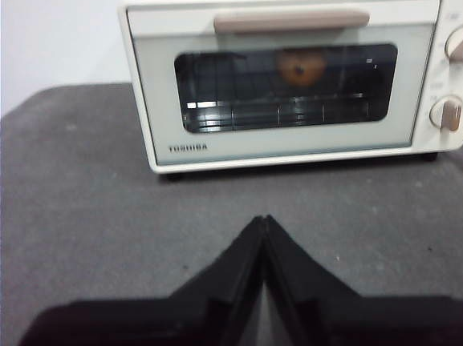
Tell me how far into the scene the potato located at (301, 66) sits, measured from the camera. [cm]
The range from the camera to the potato located at (301, 66) is 36.2 centimeters.
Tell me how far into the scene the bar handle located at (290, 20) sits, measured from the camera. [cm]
The range from the camera to the bar handle located at (290, 20) is 31.3 centimeters.
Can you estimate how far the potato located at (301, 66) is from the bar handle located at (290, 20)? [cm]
The distance from the bar handle located at (290, 20) to the potato located at (301, 66) is 5.8 centimeters.
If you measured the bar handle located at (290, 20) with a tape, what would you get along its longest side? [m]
Measured along its longest side, the bar handle located at (290, 20) is about 0.135 meters.
